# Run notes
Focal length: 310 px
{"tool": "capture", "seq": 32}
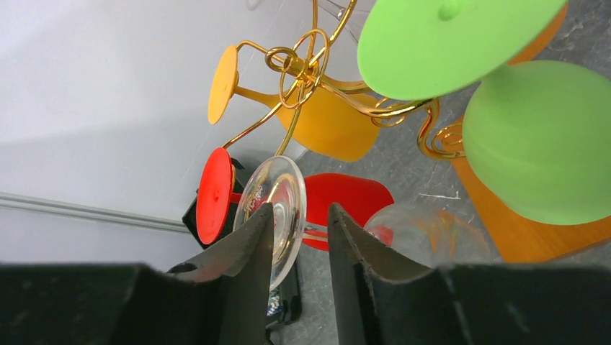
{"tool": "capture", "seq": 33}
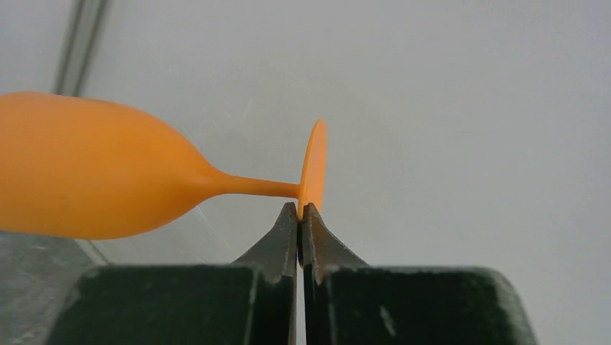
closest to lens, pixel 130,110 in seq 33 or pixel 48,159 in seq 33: Pixel 48,159 in seq 33
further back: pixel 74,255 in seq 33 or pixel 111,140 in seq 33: Pixel 74,255 in seq 33
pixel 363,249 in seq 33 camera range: 37.4 cm
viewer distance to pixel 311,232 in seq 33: 10.3 cm
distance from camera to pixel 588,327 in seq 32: 3.0 cm
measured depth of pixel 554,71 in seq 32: 14.2 cm
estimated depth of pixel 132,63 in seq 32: 59.6 cm
